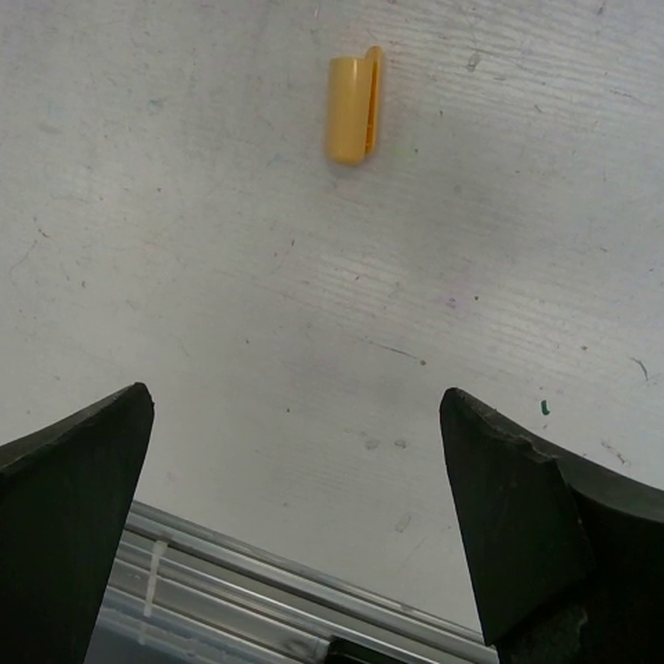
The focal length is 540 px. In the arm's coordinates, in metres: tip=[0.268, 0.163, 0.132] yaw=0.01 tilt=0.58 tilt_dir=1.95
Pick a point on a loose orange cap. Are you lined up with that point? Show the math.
Loose orange cap: pixel (353, 107)
Where the gripper would land: (363, 291)
Offset right in the image ≈ -0.003 m
Offset up in the image ≈ 0.080 m
Image right, in the arm's axes = (cos(yaw), sin(yaw)) = (cos(0.01), sin(0.01)) = (1.000, 0.010)
Image up, in the arm's axes = (-sin(yaw), cos(yaw)) = (-0.010, 1.000)
Move = offset right × image right + offset up × image up = -0.003 × (1.000, 0.010) + 0.080 × (-0.010, 1.000) = (-0.004, 0.080) m
New position = tip + move = (0.268, 0.163) + (-0.004, 0.080) = (0.264, 0.243) m
Length of the move = √((-0.004)² + 0.080²) = 0.080 m
Lined up (within 0.02 m)? 0.080 ≥ 0.02, so no
